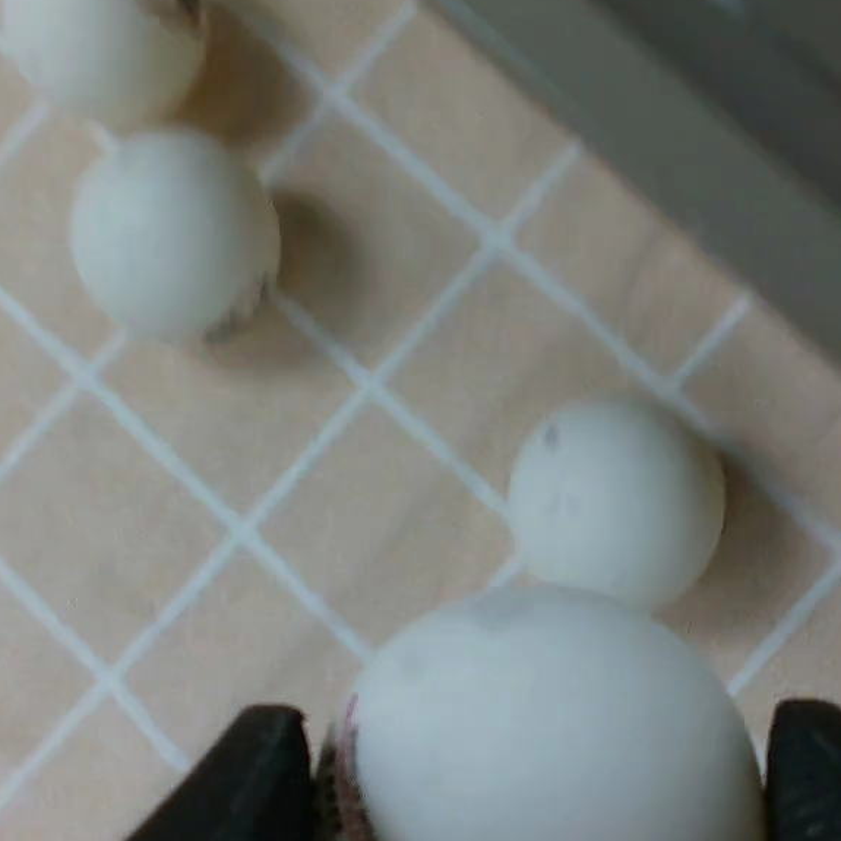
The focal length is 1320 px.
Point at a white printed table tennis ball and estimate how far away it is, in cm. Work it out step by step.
Pixel: (538, 758)
Opposite edges: (318, 773), (756, 773)
Apparent size = 756 - 318 = 438 px
True size: about 3.6 cm
Distance from the camera = focal length * true size / apparent size = 1320 * 3.6 / 438 = 10.8 cm
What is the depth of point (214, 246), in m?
0.25
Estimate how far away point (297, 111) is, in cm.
28.6
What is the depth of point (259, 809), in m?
0.10
